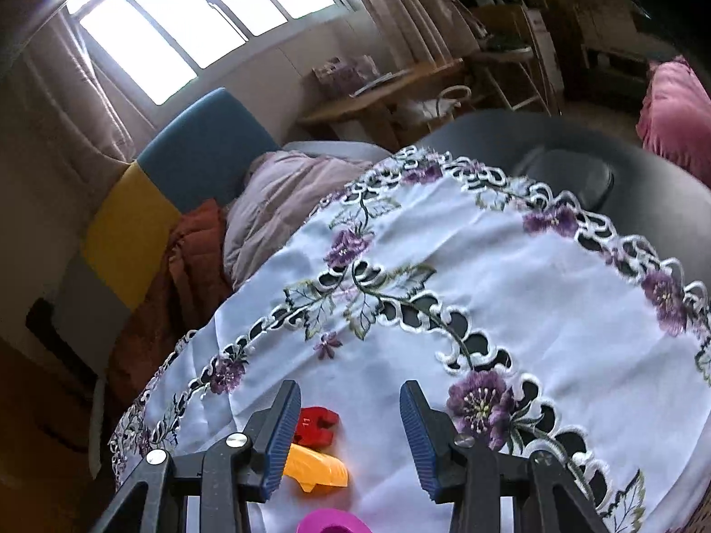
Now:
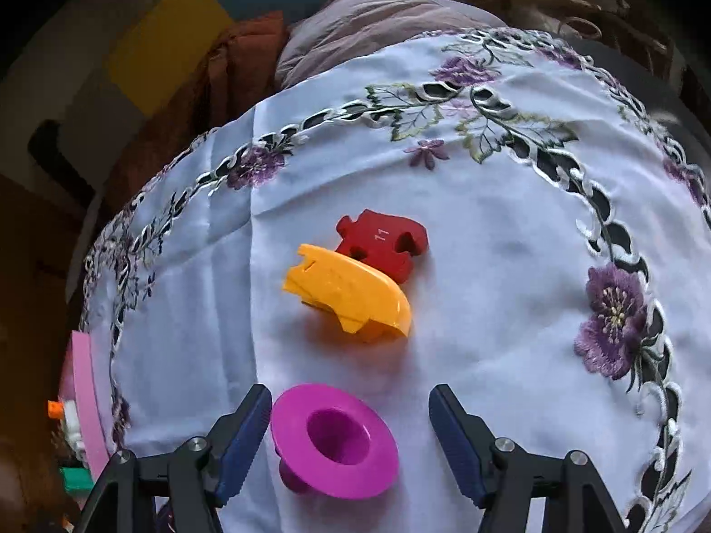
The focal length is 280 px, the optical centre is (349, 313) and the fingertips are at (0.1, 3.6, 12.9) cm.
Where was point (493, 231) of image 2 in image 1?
[377, 390]
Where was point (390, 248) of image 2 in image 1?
[313, 429]
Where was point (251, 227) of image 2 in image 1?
[235, 424]
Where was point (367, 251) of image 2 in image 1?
[301, 436]
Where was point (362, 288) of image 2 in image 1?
[307, 463]
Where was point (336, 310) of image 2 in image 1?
[298, 480]
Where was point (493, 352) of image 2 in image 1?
[391, 472]
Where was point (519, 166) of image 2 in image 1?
[390, 328]
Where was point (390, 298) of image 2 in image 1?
[324, 466]
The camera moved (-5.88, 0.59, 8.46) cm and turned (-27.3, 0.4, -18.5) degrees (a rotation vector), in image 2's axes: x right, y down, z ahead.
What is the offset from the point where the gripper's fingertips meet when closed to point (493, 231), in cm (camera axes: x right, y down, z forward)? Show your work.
Match in image 1: (377, 390)
Lens distortion: too large to triangulate
Estimated depth ≈ 12.6 cm
Right of the camera ≈ 7.4 cm
Down from the camera ≈ -4.2 cm
Offset = (right, down, depth) - fingertips = (7.4, -4.2, 12.6) - (0.1, 3.6, 12.9) = (7.3, -7.8, -0.3) cm
Between the fingers? no
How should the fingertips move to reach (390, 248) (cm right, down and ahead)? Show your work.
Match in image 1: (313, 429)
Lens distortion: too large to triangulate
Estimated depth ≈ 13.0 cm
Right of the camera = (x - centre x) × depth / focal length = (390 - 349) × 13.0 / 280 = 1.9 cm
Down from the camera = (y - centre y) × depth / focal length = (248 - 313) × 13.0 / 280 = -3.0 cm
Offset = (right, down, depth) - fingertips = (1.9, -3.0, 13.0) - (0.1, 3.6, 12.9) = (1.8, -6.6, 0.1) cm
Between the fingers? no
